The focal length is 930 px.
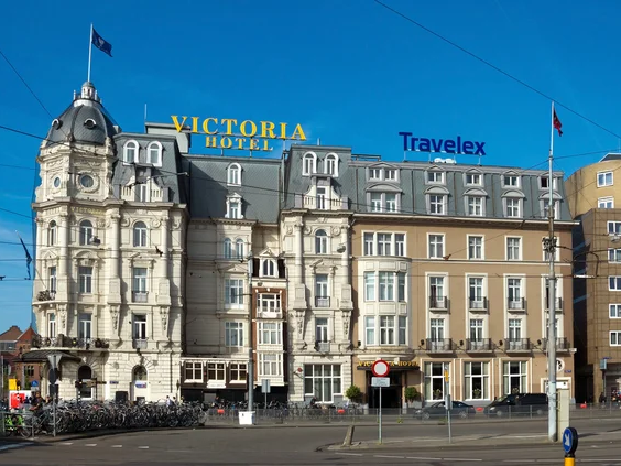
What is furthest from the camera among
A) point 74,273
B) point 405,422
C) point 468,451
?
point 74,273

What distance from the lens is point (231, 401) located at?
74.6 metres

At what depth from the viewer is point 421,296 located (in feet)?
255

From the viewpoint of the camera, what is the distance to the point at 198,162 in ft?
260

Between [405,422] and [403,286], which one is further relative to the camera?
[403,286]

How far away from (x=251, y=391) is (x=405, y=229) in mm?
23528

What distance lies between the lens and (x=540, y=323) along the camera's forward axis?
79.9 metres

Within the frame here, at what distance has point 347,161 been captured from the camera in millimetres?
79028

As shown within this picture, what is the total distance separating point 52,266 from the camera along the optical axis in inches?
2855

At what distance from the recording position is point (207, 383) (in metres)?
73.2

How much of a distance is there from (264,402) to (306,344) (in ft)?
24.0

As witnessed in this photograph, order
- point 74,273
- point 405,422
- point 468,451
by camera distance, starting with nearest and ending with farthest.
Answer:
point 468,451 < point 405,422 < point 74,273

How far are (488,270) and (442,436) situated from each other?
40.7 meters

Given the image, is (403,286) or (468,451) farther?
(403,286)

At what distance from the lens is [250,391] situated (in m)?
60.2

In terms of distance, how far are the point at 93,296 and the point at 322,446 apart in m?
40.4

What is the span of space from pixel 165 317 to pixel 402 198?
72.7ft

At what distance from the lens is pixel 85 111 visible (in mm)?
76163

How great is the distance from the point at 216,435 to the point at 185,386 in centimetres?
2996

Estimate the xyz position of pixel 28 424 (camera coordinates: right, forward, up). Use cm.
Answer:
(-1175, 3875, -797)

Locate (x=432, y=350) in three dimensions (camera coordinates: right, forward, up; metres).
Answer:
(10.01, 76.90, -9.69)

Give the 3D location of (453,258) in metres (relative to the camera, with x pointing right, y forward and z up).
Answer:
(11.99, 78.60, -2.13)
